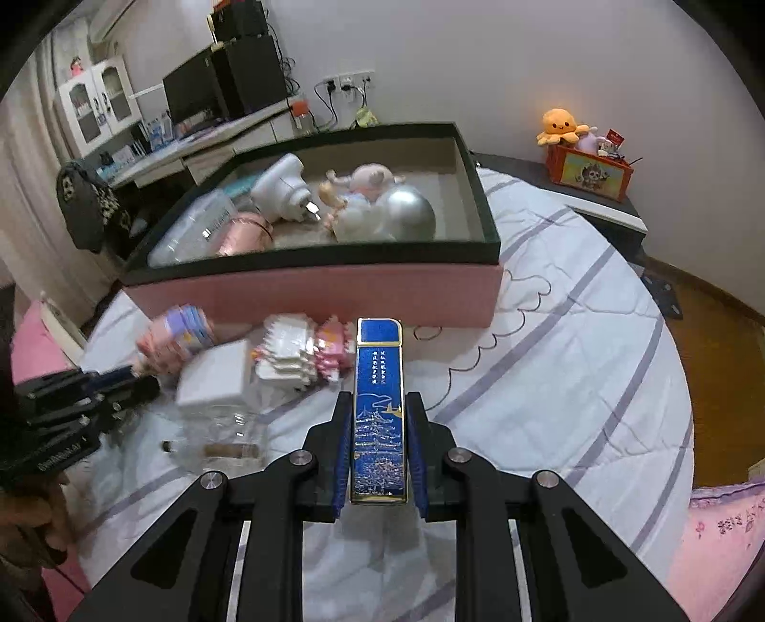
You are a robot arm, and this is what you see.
Q1. Moving the blue case at [378, 469] toward the orange toy crate at [569, 167]: is that a move to the left or to the right in this view? Format: JSON
A1. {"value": "right"}

Q2. Is the blue case at [378, 469] narrow enough to fit between fingers that open to 0.03m? Format: JSON
A2. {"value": true}

Q3. Does the orange toy crate at [569, 167] need to move down or up in the image so that it reaches the blue case at [378, 469]? Format: JSON
A3. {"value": "down"}

